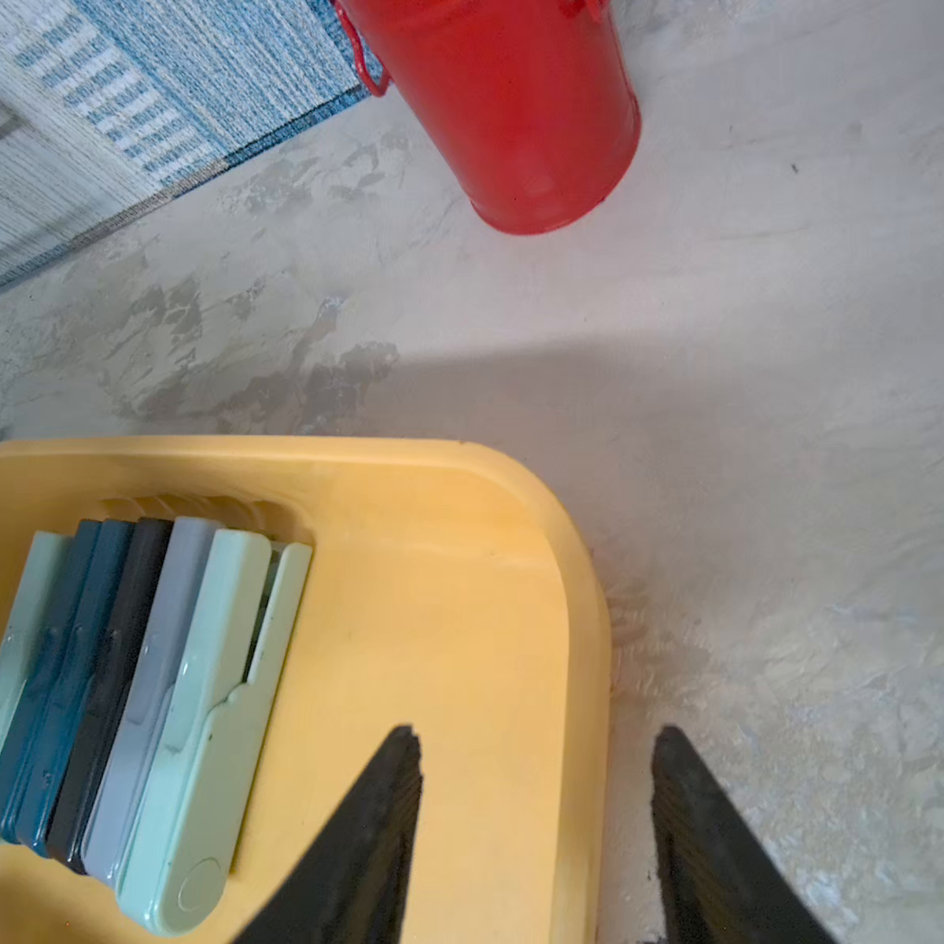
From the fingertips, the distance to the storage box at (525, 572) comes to 12 centimetres.
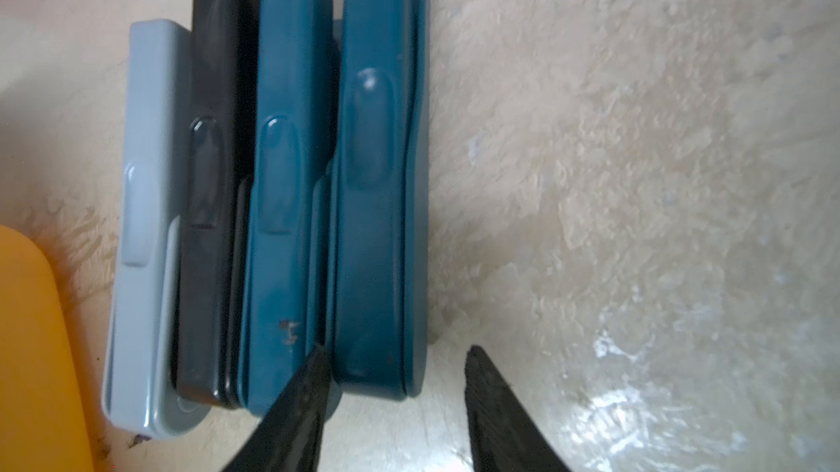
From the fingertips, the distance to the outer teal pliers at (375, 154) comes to 6 centimetres.
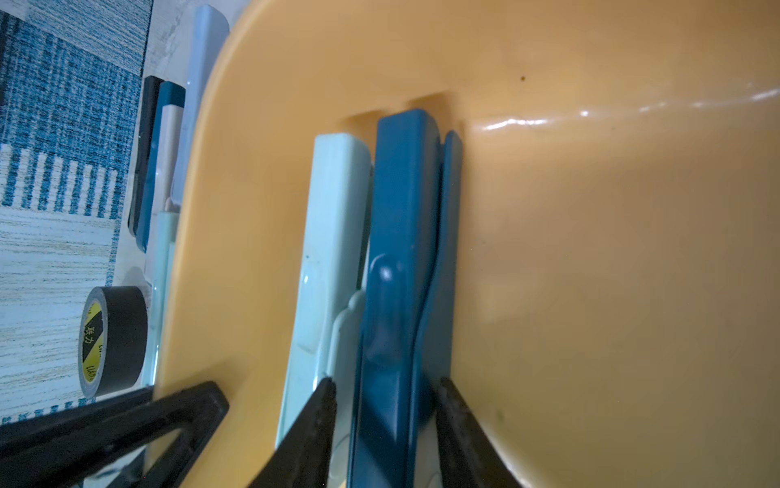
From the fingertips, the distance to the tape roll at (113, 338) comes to 33 centimetres.
